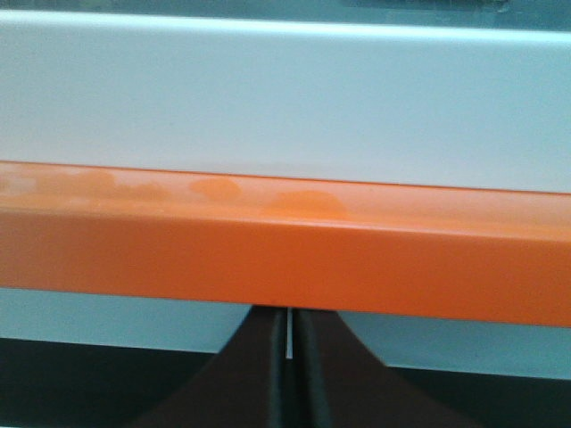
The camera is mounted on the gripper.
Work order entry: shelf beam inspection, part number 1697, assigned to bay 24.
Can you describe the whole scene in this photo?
A glossy orange bar runs across the whole view, with a smooth pale bluish-white surface above it and a narrower pale band below. At the bottom is a dark area, where a blurry dark shape with a thin light line down its middle narrows up towards the bar. The view is very close up, and little else can be made out.
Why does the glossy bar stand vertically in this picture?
It doesn't stand vertically; the glossy bar runs roughly horizontally across the picture.
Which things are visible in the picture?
An orange bar, pale bluish-white surfaces above and below it, and a dark, tapering shape at the bottom are in view.
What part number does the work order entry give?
The work order gives part number 1697.
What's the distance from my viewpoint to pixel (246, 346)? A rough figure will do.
As far as I can tell, pixel (246, 346) is 3 inches from the camera.
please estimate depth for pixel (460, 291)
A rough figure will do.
The distance between the camera and pixel (460, 291) comes out to 4 inches.
